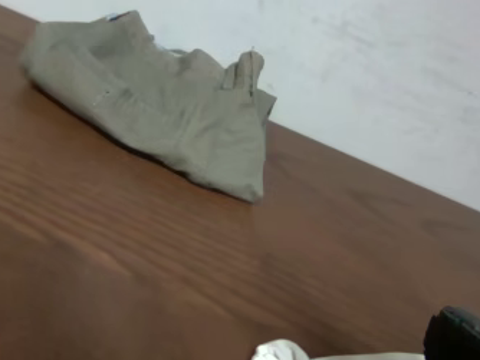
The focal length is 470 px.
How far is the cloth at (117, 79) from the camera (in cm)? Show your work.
Actual size ≈ 25.1 cm
Endpoints: (24, 48), (263, 130)
Size in the image = sqrt((263 - 24)^2 + (130 - 48)^2) = 253 px
Distance = focal length * actual size / size in the image = 470 * 25.1 / 253 = 46.6 cm
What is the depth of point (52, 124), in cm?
43.8
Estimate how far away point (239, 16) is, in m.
0.57
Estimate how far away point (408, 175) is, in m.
0.64
